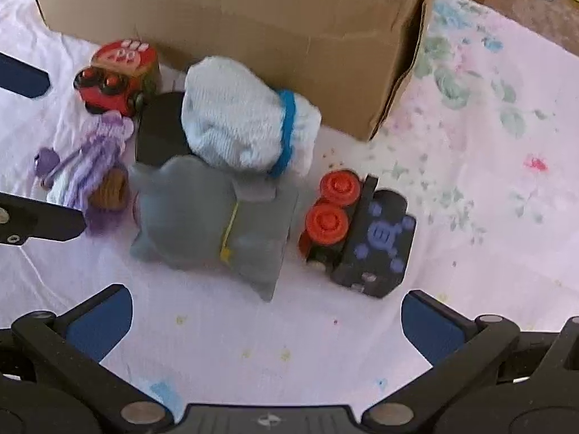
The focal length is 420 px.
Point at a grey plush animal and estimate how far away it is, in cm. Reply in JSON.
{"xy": [187, 205], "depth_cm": 17.7}
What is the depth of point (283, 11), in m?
0.191
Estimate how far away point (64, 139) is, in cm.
24.2
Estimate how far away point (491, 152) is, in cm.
24.6
